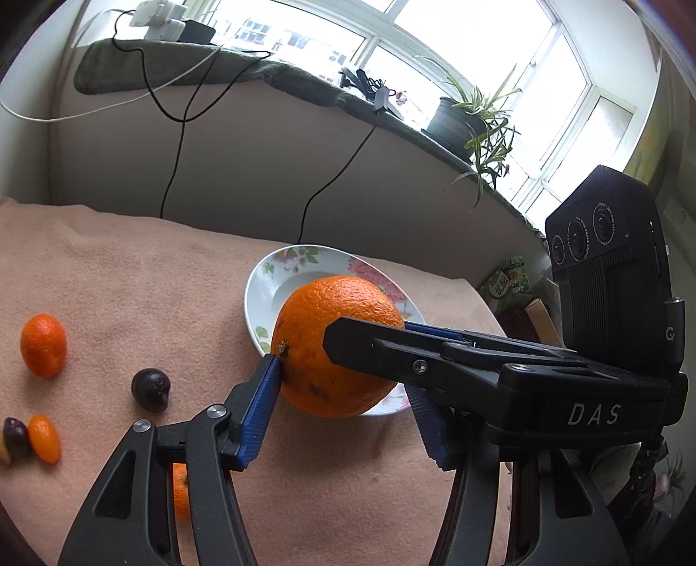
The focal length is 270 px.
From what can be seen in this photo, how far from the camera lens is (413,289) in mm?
373

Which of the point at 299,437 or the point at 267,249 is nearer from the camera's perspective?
the point at 299,437

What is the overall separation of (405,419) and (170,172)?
427 mm

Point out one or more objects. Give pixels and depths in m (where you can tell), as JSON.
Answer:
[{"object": "potted plant", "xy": [460, 117], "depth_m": 0.434}, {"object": "mandarin", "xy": [44, 345]}, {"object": "kumquat", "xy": [44, 439]}, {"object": "dark round fruit", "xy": [151, 388], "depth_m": 0.117}, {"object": "flowered white plate", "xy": [260, 278], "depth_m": 0.209}]

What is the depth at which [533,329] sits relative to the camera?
0.689m

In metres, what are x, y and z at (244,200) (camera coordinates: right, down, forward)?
(-0.153, -0.139, 0.381)

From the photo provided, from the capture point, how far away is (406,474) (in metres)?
0.165

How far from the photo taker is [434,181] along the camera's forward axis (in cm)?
47.2

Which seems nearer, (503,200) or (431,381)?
(431,381)

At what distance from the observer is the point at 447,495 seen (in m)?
0.160

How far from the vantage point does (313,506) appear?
124mm

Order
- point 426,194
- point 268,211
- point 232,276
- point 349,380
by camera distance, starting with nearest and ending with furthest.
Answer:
point 349,380
point 232,276
point 268,211
point 426,194

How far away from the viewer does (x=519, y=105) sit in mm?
1062

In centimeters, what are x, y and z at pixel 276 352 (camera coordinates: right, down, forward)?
(-2.9, 2.8, 11.4)

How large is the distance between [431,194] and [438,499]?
1.658 ft

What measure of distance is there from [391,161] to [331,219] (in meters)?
0.149

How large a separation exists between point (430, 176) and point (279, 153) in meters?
0.285

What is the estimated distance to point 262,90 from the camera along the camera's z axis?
0.897 ft
